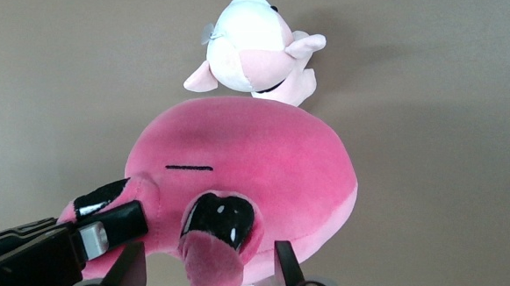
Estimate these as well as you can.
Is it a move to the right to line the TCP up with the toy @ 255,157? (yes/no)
yes
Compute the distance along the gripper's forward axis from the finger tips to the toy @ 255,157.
Approximately 5.4 cm.
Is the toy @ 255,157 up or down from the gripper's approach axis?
Up.
